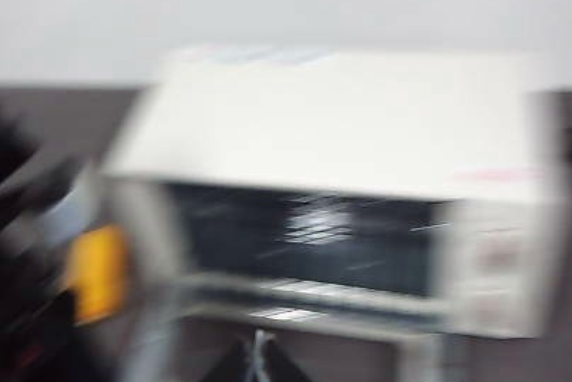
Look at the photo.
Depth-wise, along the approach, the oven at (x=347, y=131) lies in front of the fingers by four hundred twenty-two millimetres.
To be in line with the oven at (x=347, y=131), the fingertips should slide seventy-five millimetres right.
